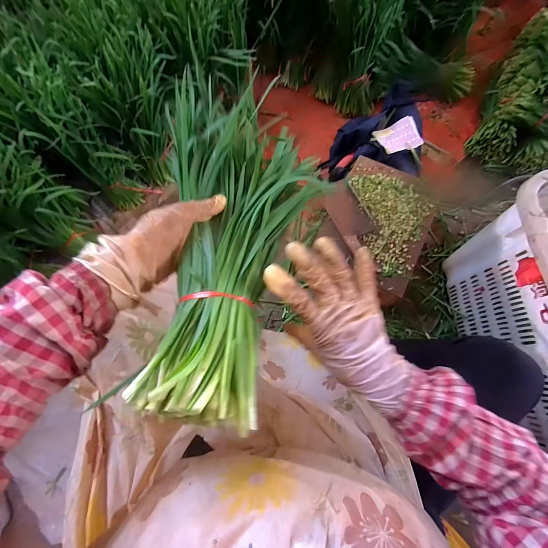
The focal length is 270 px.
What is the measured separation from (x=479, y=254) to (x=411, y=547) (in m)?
0.66

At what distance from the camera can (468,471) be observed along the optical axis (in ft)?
0.76

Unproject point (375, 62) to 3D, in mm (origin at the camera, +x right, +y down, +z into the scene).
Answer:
(347, -721, 909)

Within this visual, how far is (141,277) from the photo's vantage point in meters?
0.26

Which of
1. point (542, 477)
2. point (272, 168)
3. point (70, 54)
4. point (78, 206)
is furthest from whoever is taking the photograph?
point (78, 206)

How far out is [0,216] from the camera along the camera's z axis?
24.00 inches

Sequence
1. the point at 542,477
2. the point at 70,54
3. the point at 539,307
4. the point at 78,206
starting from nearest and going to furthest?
the point at 542,477 → the point at 539,307 → the point at 70,54 → the point at 78,206

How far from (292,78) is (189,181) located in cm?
103.0

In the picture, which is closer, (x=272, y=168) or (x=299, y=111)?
(x=272, y=168)

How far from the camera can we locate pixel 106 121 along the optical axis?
71.1 centimetres

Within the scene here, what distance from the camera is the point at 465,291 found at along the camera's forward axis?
0.70m

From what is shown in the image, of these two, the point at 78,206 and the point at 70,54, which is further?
the point at 78,206

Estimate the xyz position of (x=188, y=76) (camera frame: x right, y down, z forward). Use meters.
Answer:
(-0.246, -0.566, 0.764)

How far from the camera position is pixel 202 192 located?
1.001 feet

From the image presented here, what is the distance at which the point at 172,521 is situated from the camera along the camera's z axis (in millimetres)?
187

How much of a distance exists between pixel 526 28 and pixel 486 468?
1355mm

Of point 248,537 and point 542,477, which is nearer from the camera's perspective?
point 248,537

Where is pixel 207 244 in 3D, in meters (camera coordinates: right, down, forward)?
(-0.067, -0.029, 0.267)

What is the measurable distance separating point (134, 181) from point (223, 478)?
0.97m

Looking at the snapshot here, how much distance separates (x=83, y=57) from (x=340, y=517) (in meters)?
0.99

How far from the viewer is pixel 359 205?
74.4 cm

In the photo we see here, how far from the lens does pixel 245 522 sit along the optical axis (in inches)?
6.89

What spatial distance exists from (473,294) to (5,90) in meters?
1.25
